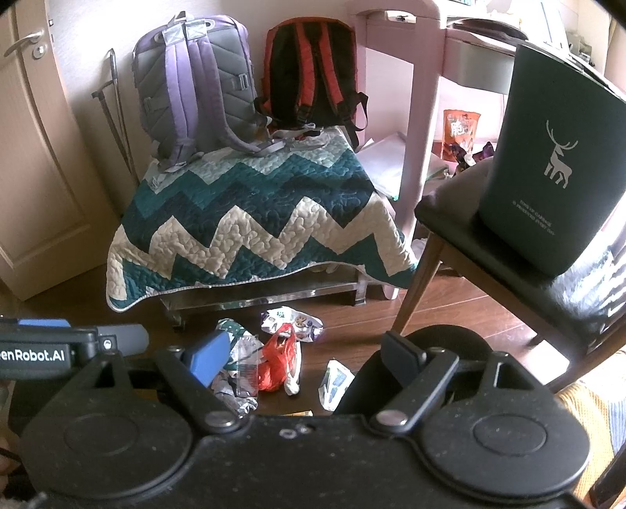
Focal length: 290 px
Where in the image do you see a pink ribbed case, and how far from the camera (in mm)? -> Pink ribbed case not found
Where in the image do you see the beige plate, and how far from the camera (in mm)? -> Not visible
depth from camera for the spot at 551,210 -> 269 millimetres
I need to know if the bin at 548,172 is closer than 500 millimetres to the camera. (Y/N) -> Y
